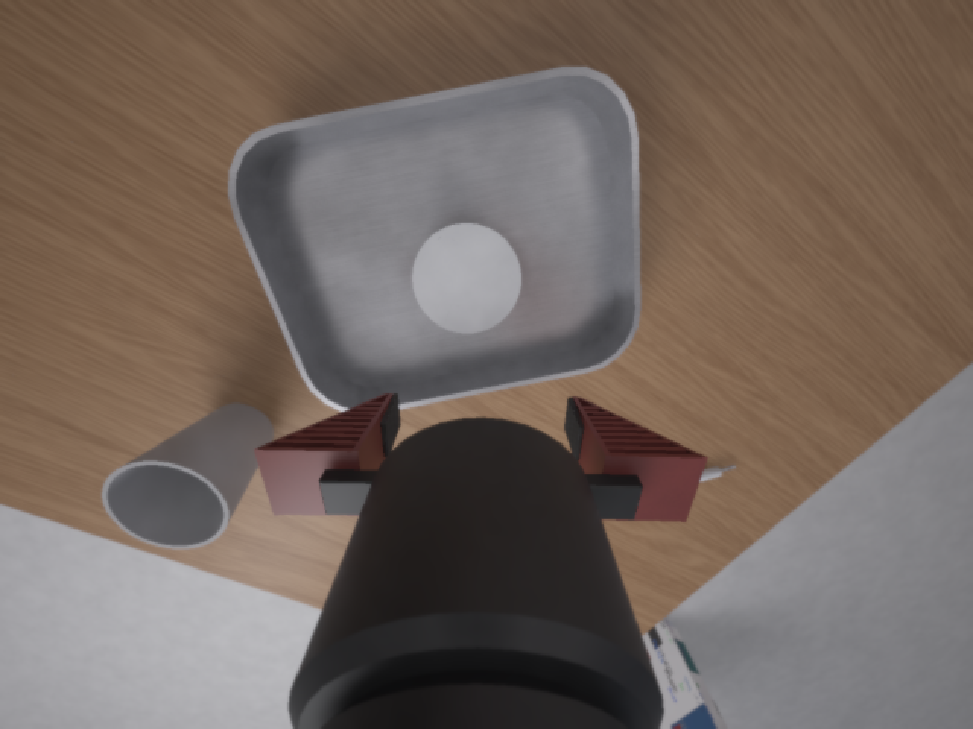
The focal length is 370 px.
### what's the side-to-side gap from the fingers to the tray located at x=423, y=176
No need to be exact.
left: 44 millimeters

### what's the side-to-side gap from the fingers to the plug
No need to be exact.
right: 241 millimeters

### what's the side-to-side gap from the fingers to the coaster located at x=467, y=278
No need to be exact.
left: 14 millimeters

